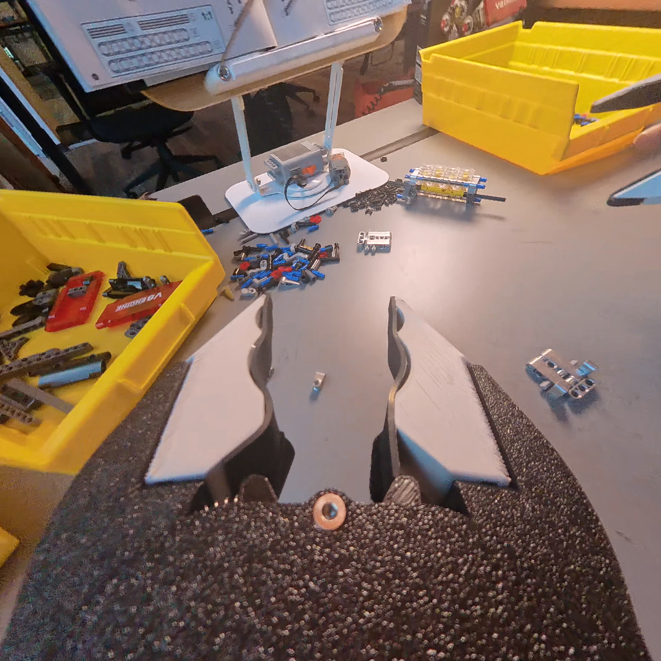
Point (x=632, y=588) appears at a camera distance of 15.1 centimeters.
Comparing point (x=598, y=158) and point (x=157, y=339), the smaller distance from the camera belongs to point (x=157, y=339).
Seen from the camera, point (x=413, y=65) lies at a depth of 183.2 centimeters.
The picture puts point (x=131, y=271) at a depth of 34.8 centimeters.
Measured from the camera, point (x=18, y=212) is 33.5 centimeters away.
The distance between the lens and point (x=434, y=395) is 8.1 centimeters.
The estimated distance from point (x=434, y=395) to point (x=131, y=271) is 38.8 centimeters.
